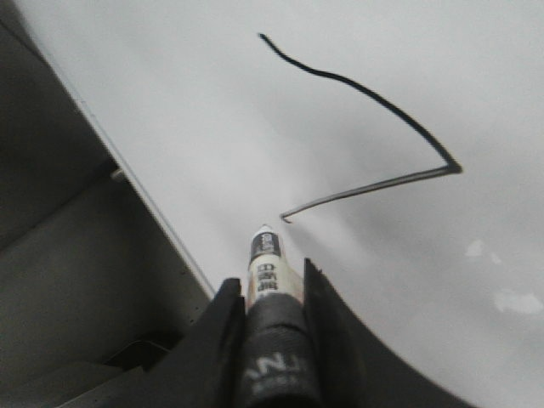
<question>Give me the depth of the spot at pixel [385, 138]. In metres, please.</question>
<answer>Depth: 0.176 m.</answer>
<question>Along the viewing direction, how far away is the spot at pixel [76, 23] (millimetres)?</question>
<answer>About 386 mm from the camera.</answer>
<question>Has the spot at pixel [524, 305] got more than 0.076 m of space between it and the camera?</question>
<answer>Yes.</answer>
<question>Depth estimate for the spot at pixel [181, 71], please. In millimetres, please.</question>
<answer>It's about 275 mm away.</answer>
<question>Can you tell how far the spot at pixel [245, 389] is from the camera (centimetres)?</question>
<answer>I'd say 6.6 cm.</answer>
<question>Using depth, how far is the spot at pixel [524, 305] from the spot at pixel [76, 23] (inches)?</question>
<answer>Just about 16.0 in.</answer>
